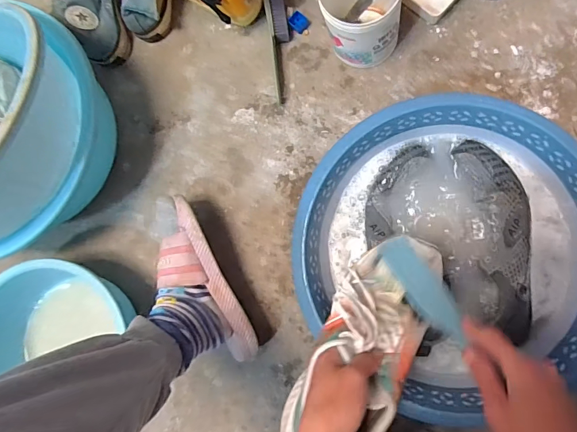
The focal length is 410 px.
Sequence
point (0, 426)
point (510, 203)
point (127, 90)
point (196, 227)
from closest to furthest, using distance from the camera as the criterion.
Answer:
point (0, 426)
point (510, 203)
point (196, 227)
point (127, 90)

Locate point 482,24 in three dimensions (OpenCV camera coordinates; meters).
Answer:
(0.294, -0.291, 0.574)

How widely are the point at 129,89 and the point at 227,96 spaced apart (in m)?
0.172

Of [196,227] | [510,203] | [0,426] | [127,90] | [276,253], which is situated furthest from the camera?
[127,90]

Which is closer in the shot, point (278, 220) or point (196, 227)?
point (196, 227)

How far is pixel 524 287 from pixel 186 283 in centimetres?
41.8

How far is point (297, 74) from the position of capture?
0.630m

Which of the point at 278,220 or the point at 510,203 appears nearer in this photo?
the point at 510,203

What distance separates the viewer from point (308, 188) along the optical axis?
1.591 ft

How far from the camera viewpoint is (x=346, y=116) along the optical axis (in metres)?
0.607

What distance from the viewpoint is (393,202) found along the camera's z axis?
524 mm

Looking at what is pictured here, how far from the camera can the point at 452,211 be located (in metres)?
0.507

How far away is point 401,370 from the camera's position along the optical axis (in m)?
0.391

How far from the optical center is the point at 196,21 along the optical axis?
67.6cm

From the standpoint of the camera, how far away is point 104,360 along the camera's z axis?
0.400 m

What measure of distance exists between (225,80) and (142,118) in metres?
0.153

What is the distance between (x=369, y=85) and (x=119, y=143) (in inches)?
16.16

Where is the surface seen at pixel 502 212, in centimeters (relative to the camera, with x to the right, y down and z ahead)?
(26.6, -0.4, 48.4)

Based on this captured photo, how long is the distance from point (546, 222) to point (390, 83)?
291 mm

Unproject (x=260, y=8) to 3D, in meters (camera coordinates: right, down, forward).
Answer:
(-0.043, -0.330, 0.631)

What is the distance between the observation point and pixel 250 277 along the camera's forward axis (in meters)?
0.624

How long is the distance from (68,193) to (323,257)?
0.354m

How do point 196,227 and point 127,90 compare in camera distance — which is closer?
point 196,227
